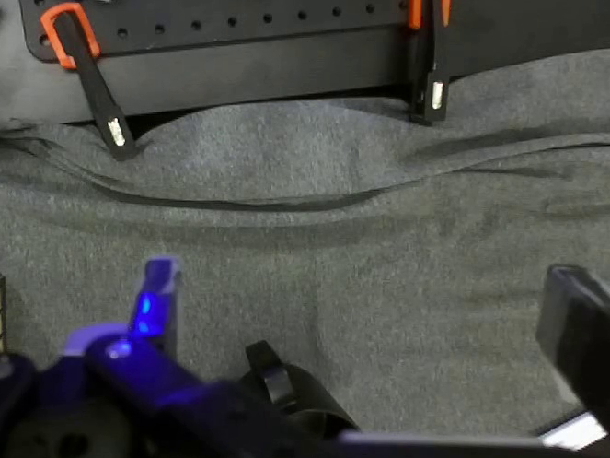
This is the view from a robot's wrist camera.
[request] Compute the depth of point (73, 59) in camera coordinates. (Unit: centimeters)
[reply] 42.5 centimeters
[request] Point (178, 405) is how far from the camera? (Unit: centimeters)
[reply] 9.2 centimeters
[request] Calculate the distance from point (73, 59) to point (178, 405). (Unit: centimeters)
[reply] 38.3 centimeters
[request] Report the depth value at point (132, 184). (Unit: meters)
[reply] 0.445 meters
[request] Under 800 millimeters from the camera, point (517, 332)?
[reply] yes
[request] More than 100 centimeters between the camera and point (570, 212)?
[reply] no
